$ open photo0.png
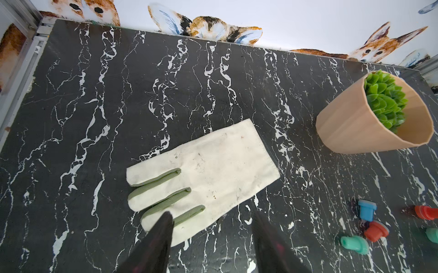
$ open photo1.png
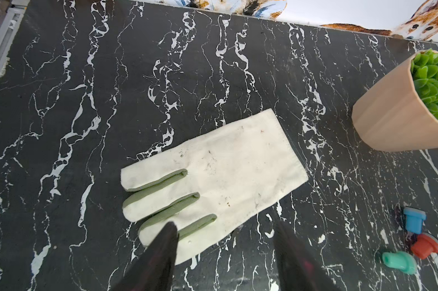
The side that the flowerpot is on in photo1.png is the right.
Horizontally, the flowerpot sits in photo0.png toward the right.
